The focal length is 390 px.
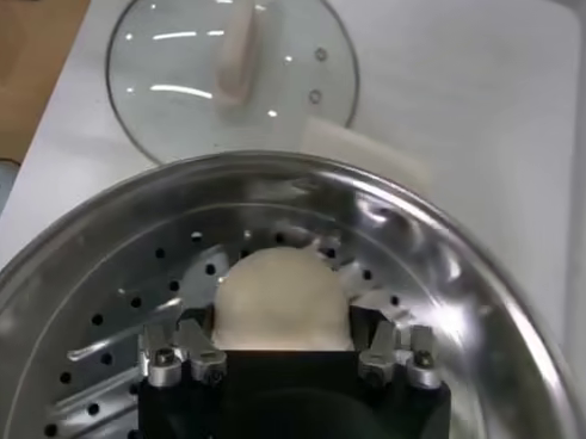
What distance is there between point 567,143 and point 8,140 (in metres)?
1.27

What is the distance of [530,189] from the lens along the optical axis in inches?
18.68

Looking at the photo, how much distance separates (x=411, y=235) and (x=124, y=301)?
175 millimetres

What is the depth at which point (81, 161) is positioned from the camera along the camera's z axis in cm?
39.1

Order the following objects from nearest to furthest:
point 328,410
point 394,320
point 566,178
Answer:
point 328,410
point 394,320
point 566,178

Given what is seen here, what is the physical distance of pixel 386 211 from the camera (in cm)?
21.2

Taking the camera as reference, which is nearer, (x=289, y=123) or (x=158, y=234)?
(x=158, y=234)

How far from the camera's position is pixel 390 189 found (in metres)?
0.20

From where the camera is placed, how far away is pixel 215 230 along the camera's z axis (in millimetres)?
242

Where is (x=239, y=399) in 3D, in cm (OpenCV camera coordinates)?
(-1.9, 6.3, 13.6)

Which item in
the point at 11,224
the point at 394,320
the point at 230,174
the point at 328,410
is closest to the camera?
the point at 328,410

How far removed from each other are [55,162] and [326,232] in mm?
309

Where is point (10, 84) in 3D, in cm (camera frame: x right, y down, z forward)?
(-83.1, -39.8, 107.8)

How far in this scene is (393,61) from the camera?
482 mm

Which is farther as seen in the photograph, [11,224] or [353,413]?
[11,224]

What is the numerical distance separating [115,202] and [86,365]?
110mm

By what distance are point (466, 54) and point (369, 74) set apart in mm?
132

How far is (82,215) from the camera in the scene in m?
0.17

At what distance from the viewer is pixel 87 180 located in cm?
38.7

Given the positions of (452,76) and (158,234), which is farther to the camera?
(452,76)

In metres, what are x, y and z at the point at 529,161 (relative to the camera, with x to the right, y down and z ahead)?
(0.278, -0.068, 0.483)

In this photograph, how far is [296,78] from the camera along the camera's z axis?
17.78 inches

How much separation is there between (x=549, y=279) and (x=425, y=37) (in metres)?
0.32
